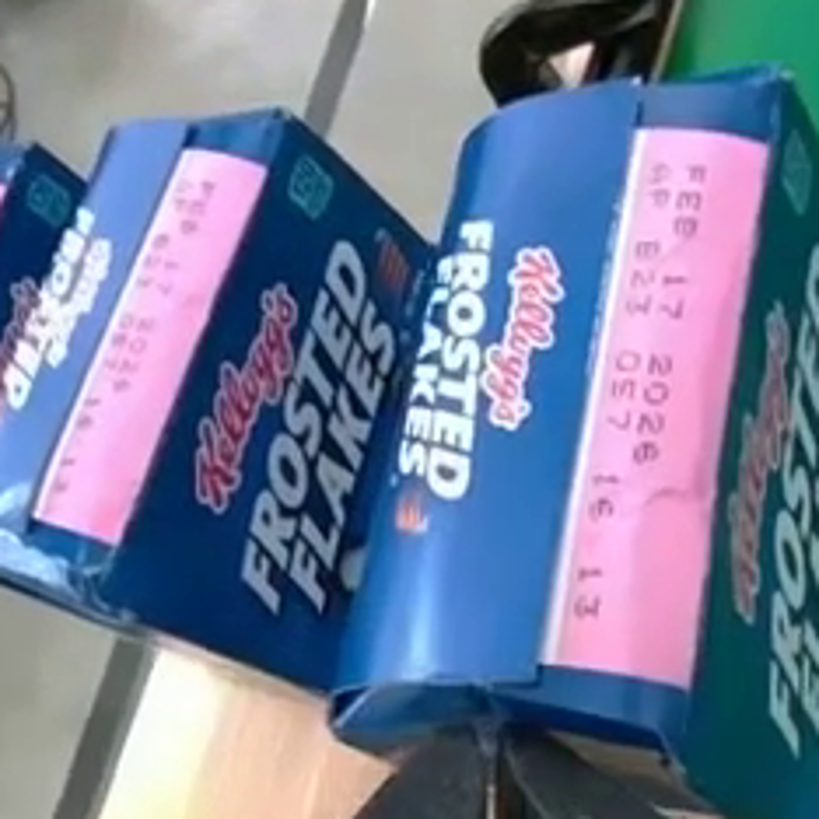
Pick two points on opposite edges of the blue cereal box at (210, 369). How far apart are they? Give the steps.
Real size ≈ 7.2 cm
Opposite edges: (128, 625), (292, 115)
Size in pixels = √((292 − 128)² + (625 − 115)²) = 536 px
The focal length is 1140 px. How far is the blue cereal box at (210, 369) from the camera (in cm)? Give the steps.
Depth = focal length × real size / size in pixels = 1140 × 7.2 / 536 = 15.3 cm
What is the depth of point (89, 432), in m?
0.148
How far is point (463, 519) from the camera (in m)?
0.109
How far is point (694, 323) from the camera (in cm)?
10.8
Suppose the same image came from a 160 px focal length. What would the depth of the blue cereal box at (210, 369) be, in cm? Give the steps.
Depth = focal length × real size / size in pixels = 160 × 7.2 / 536 = 2.1 cm
